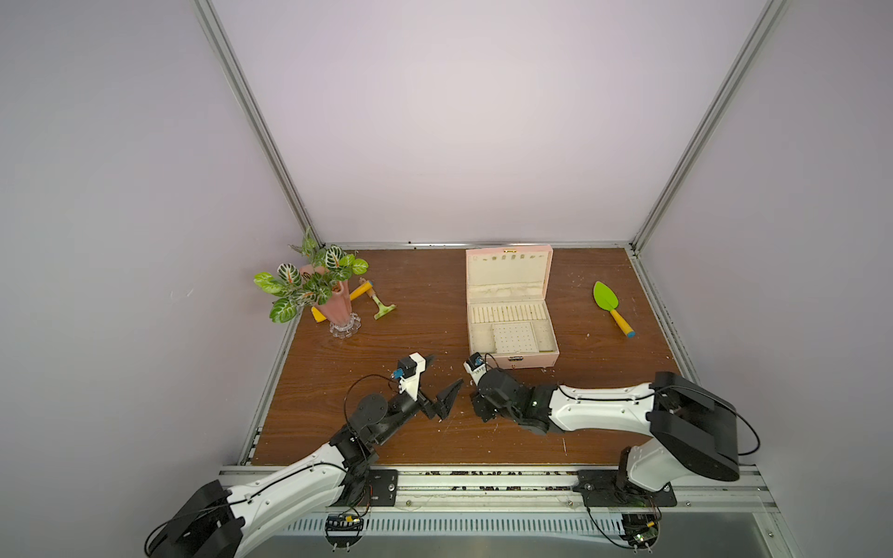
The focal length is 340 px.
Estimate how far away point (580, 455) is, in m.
0.796
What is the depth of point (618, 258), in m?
1.205
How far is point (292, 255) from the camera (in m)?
0.841
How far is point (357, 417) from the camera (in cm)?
59.7
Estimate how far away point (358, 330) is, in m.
1.018
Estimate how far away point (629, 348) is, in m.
0.978
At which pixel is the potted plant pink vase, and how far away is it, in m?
(322, 282), 0.874 m
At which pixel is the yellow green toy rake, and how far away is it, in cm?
(383, 309), 105.6 cm
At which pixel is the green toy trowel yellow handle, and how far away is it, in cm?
(604, 297), 109.1 cm
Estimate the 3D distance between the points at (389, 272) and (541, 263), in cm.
52.8
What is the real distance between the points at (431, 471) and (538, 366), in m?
0.377
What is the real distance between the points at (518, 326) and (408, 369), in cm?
39.8
